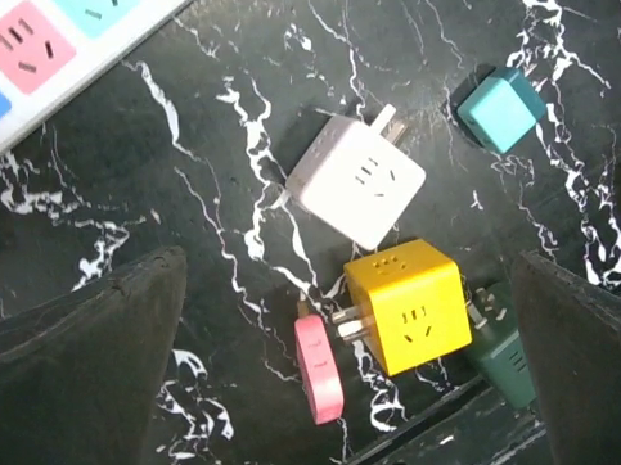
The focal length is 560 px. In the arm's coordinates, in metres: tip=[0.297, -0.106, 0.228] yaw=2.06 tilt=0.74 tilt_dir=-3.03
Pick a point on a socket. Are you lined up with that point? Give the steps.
Socket: at (21, 43)
Where the gripper would land if lowered straight down: (241, 158)
Error right in the picture ~ -0.110 m
Error up in the picture ~ 0.066 m
Picture right, in the arm's axes = (cos(yaw), sin(yaw)) = (cos(2.06), sin(2.06)) = (-0.470, 0.883)
Picture up, in the arm's axes = (-sin(yaw), cos(yaw)) = (-0.883, -0.470)
Move = error right * picture right + error up * picture up = -0.110 * (-0.470, 0.883) + 0.066 * (-0.883, -0.470) = (-0.007, -0.128) m
Goal = tip + move = (0.297, -0.106) + (-0.007, -0.128) = (0.290, -0.234) m
Distance to move = sqrt((-0.007)**2 + (-0.128)**2) = 0.128 m
Lined up (within 0.02 m)? 0.128 >= 0.02, so no
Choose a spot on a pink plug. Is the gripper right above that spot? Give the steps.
Pink plug: at (313, 341)
Where the gripper would land if lowered straight down: (241, 158)
Error right in the picture ~ 0.031 m
Error up in the picture ~ -0.104 m
Picture right, in the arm's axes = (cos(yaw), sin(yaw)) = (cos(2.06), sin(2.06)) = (-0.470, 0.883)
Picture up, in the arm's axes = (-sin(yaw), cos(yaw)) = (-0.883, -0.470)
Move = error right * picture right + error up * picture up = 0.031 * (-0.470, 0.883) + (-0.104) * (-0.883, -0.470) = (0.077, 0.076) m
Goal = tip + move = (0.297, -0.106) + (0.077, 0.076) = (0.374, -0.030) m
Distance to move = sqrt(0.077**2 + 0.076**2) = 0.108 m
Lined up (within 0.02 m)? 0.108 >= 0.02, so no
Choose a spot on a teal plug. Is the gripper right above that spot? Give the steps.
Teal plug: at (502, 109)
Where the gripper would land if lowered straight down: (241, 158)
Error right in the picture ~ 0.166 m
Error up in the picture ~ 0.028 m
Picture right, in the arm's axes = (cos(yaw), sin(yaw)) = (cos(2.06), sin(2.06)) = (-0.470, 0.883)
Picture up, in the arm's axes = (-sin(yaw), cos(yaw)) = (-0.883, -0.470)
Move = error right * picture right + error up * picture up = 0.166 * (-0.470, 0.883) + 0.028 * (-0.883, -0.470) = (-0.103, 0.133) m
Goal = tip + move = (0.297, -0.106) + (-0.103, 0.133) = (0.194, 0.027) m
Distance to move = sqrt((-0.103)**2 + 0.133**2) = 0.168 m
Lined up (within 0.02 m)? 0.168 >= 0.02, so no
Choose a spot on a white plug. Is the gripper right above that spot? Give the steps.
White plug: at (354, 184)
Where the gripper would land if lowered straight down: (241, 158)
Error right in the picture ~ 0.054 m
Error up in the picture ~ -0.009 m
Picture right, in the arm's axes = (cos(yaw), sin(yaw)) = (cos(2.06), sin(2.06)) = (-0.470, 0.883)
Picture up, in the arm's axes = (-sin(yaw), cos(yaw)) = (-0.883, -0.470)
Move = error right * picture right + error up * picture up = 0.054 * (-0.470, 0.883) + (-0.009) * (-0.883, -0.470) = (-0.017, 0.052) m
Goal = tip + move = (0.297, -0.106) + (-0.017, 0.052) = (0.280, -0.054) m
Distance to move = sqrt((-0.017)**2 + 0.052**2) = 0.055 m
Lined up (within 0.02 m)? 0.055 >= 0.02, so no
